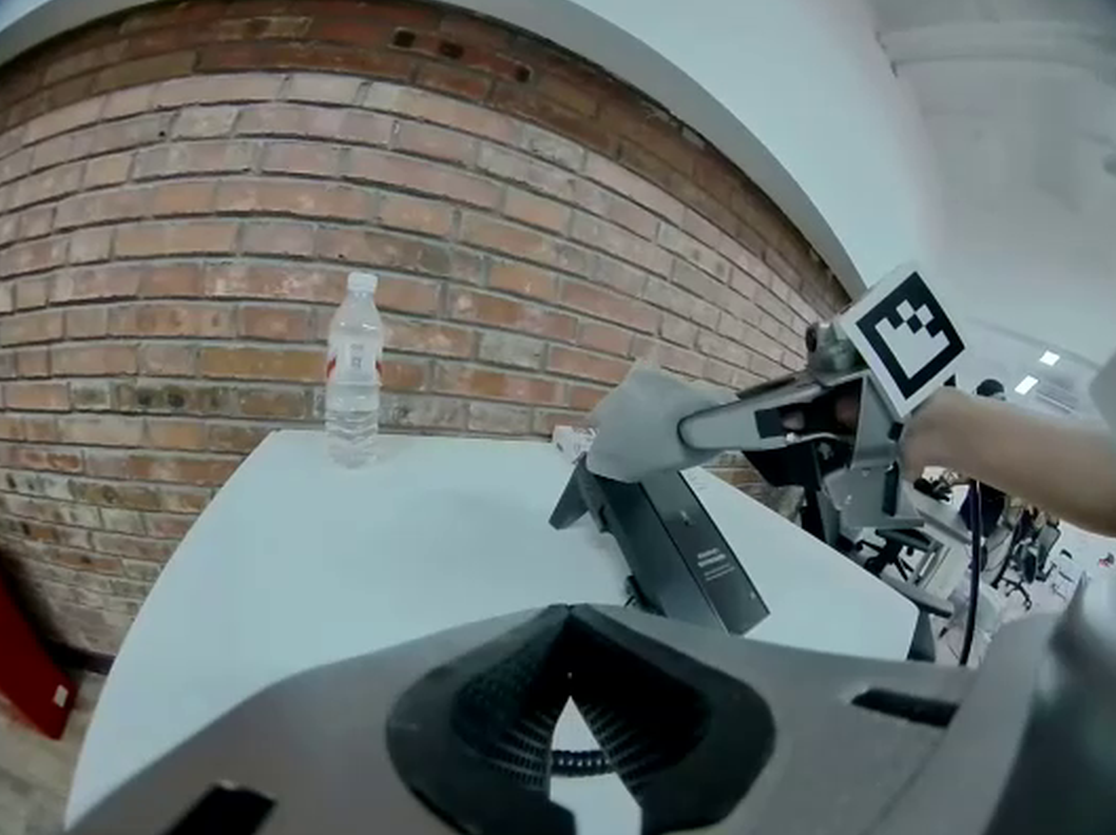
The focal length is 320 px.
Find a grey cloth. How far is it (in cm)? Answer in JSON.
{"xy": [636, 443], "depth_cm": 25.8}
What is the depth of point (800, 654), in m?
0.06
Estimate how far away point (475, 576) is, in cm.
25.4
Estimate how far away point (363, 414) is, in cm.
33.9
